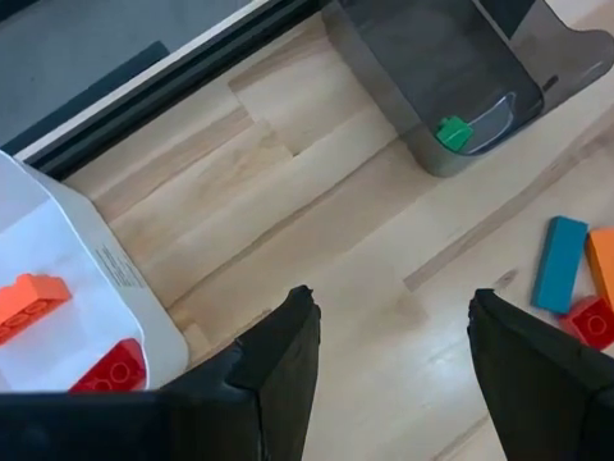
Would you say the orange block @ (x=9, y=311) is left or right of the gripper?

left

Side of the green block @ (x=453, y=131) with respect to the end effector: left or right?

right

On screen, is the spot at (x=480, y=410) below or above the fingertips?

below

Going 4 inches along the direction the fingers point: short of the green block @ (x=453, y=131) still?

yes

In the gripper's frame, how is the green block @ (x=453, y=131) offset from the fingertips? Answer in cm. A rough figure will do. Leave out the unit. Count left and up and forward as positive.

[-6, 2, 22]

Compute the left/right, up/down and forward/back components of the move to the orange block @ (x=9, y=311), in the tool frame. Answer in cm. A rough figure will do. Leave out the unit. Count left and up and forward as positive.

[25, -9, 15]

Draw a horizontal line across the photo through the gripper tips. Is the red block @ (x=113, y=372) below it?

yes

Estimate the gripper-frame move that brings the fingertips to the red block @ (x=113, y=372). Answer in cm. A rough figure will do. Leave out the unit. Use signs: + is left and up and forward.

[18, -13, 14]

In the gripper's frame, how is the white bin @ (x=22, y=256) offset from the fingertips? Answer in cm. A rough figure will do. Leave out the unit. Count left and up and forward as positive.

[28, -7, 20]

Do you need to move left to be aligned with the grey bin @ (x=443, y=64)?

no

